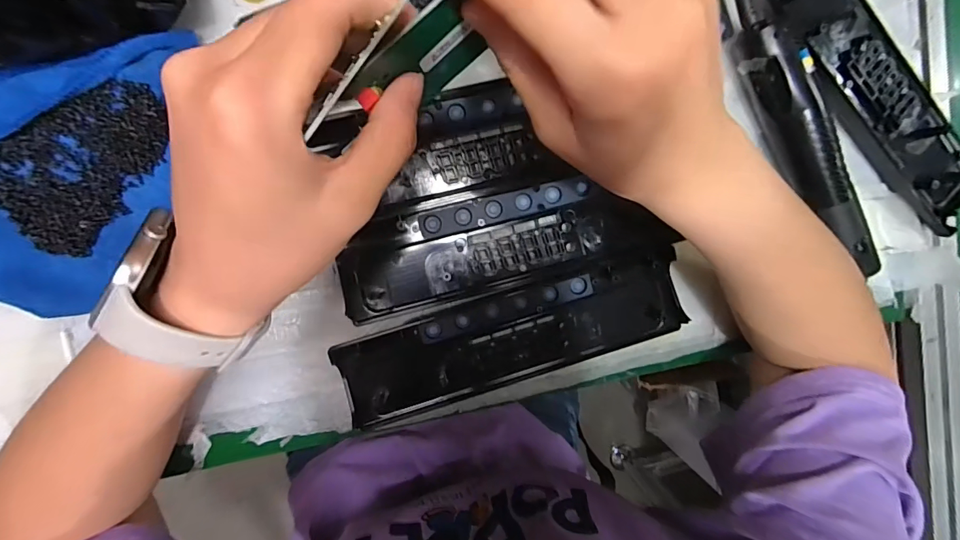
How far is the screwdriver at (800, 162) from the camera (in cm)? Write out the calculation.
Edge pixels: (771, 26), (866, 277)
True size across the line of sight: about 19.2 cm
Size in the image = sqrt((866 - 771)^2 + (277 - 26)^2) = 268 px
Focal length: about 440 px
Depth = focal length * true size / size in the image = 440 * 19.2 / 268 = 31.5 cm
